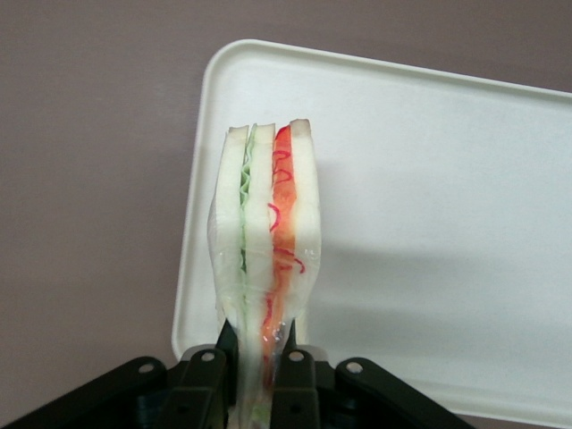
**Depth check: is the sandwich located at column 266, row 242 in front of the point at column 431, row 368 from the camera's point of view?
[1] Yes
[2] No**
1

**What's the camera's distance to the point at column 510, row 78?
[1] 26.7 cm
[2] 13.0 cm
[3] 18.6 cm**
1

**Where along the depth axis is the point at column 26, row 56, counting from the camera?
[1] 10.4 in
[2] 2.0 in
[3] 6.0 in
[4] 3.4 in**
1

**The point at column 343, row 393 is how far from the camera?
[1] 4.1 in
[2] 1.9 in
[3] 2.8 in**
1

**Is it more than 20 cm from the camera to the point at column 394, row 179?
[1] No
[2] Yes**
2

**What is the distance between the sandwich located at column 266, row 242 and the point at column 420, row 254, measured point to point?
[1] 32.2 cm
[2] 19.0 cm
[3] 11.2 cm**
2

